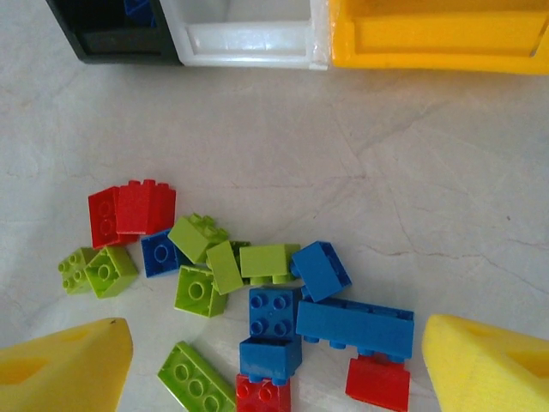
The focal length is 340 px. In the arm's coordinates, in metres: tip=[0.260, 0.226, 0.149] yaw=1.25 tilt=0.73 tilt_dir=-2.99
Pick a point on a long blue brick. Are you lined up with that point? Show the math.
Long blue brick: pixel (356, 328)
Where the gripper would land if lowered straight down: (354, 295)
Offset right in the picture ≈ 0.005 m
Offset up in the picture ≈ -0.016 m
Picture right, in the arm's axes = (cos(yaw), sin(yaw)) = (cos(1.25), sin(1.25)) = (0.315, 0.949)
Picture up, in the arm's axes = (-sin(yaw), cos(yaw)) = (-0.949, 0.315)
Move = offset right × picture right + offset up × picture up = 0.005 × (0.315, 0.949) + (-0.016) × (-0.949, 0.315) = (0.017, 0.000) m
Target = tip + move = (0.260, 0.226) + (0.017, 0.000) = (0.277, 0.226) m
Length of the move = √(0.017² + 0.000²) = 0.017 m
Lined up (within 0.02 m)? 0.017 < 0.02, so yes
